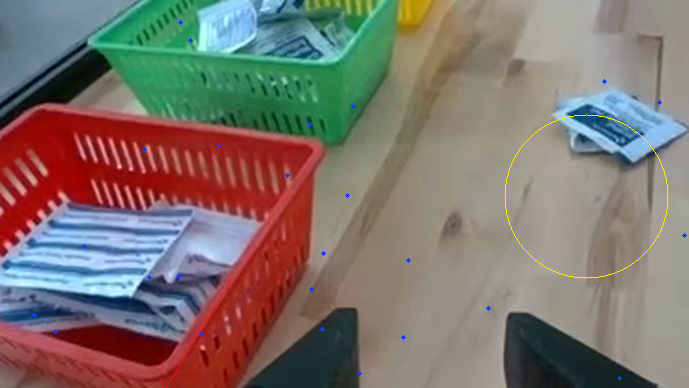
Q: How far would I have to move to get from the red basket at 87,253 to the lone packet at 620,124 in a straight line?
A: 259 millimetres
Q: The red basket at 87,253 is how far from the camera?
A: 244 millimetres
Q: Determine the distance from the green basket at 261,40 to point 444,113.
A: 109 millimetres
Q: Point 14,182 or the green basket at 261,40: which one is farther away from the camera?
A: the green basket at 261,40
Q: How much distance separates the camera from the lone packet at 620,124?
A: 307 millimetres
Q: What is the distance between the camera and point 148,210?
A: 275 millimetres
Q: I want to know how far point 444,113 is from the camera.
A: 344 millimetres
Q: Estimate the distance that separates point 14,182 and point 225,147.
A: 103 millimetres
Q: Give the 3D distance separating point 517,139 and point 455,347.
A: 135 millimetres
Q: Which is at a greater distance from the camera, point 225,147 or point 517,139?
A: point 517,139
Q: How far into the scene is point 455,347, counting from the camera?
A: 226 millimetres
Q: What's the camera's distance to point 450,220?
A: 278 millimetres
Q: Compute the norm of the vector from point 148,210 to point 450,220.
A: 136 millimetres
